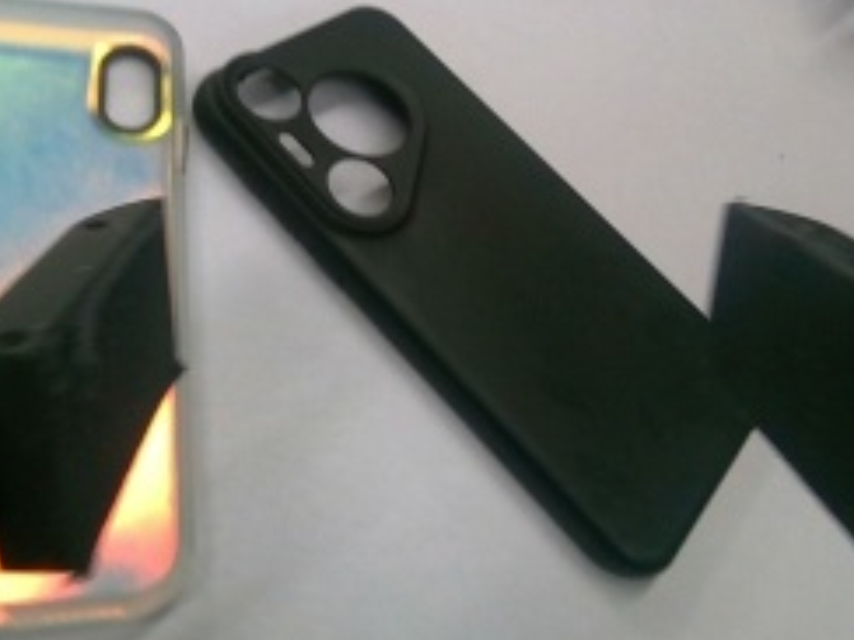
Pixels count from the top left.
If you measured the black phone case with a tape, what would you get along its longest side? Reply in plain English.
16.1 cm.

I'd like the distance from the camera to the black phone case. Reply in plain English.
The black phone case sits about 19.4 cm away.

